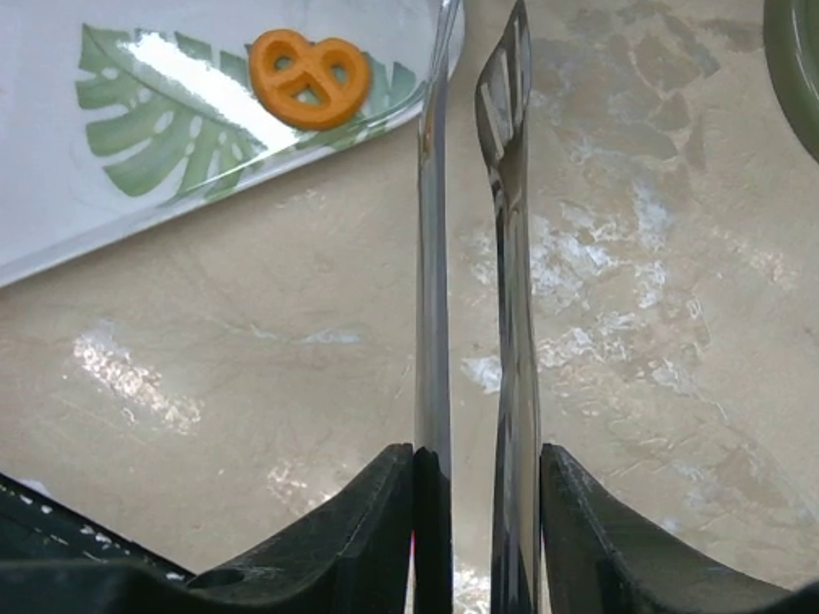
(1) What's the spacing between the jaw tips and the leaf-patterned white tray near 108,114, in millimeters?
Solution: Estimated at 215 mm.
